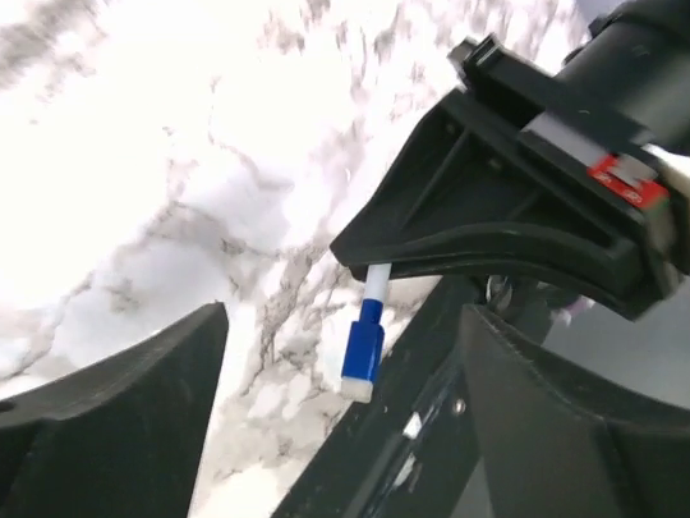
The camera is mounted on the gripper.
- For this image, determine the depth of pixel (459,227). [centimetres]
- ~18.0 centimetres
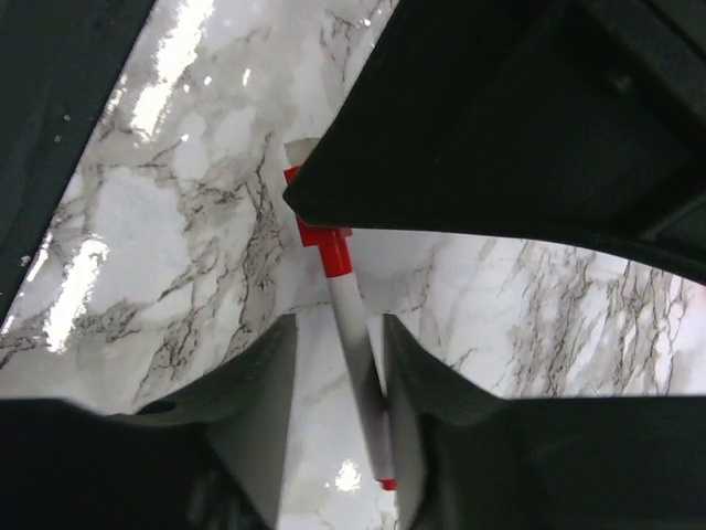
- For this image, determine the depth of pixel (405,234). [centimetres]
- ~21.0 centimetres
